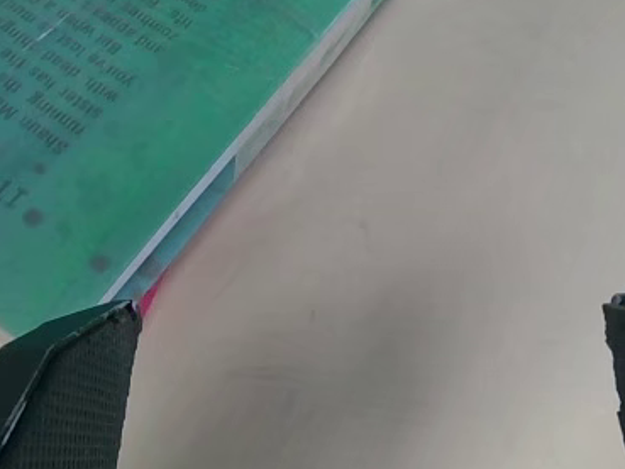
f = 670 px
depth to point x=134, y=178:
14.1 cm.
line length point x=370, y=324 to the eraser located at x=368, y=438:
Not in this picture.
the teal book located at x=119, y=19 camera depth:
15.5 cm.
